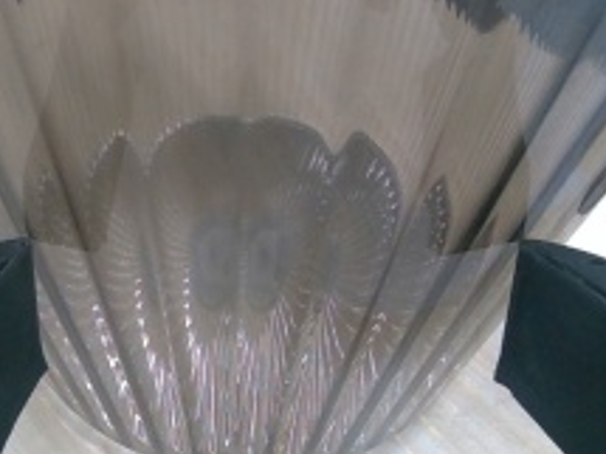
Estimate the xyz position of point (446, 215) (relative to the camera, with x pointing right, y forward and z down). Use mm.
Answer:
(19, 88, -2)

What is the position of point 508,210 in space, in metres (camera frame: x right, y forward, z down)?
(0.028, 0.091, -0.002)

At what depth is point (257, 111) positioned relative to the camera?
0.07m

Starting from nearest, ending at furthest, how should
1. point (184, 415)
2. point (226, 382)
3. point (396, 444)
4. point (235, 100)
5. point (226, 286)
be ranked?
point (235, 100) → point (226, 286) → point (226, 382) → point (184, 415) → point (396, 444)

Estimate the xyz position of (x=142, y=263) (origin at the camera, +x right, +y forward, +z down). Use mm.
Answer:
(-24, 91, 6)

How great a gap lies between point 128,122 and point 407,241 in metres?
0.04

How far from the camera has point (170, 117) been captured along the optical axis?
72 mm

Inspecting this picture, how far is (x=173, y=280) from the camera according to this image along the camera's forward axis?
0.09 m

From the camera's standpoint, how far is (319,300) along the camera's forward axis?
0.10 meters

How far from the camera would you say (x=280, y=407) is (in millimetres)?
137

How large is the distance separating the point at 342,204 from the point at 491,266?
32 mm

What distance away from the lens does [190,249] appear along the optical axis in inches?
3.46

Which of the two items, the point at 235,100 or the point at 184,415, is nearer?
the point at 235,100

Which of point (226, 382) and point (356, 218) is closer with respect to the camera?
point (356, 218)

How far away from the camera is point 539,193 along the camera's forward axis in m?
0.09

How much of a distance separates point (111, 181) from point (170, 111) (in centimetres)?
1.5

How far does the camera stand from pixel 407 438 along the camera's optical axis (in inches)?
7.76

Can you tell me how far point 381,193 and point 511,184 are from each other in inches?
0.70

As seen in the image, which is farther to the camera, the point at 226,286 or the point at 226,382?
the point at 226,382

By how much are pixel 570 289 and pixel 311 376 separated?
0.05m

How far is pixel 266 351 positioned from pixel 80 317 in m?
0.04

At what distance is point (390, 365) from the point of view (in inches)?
4.96

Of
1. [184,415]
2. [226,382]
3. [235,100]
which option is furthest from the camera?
[184,415]
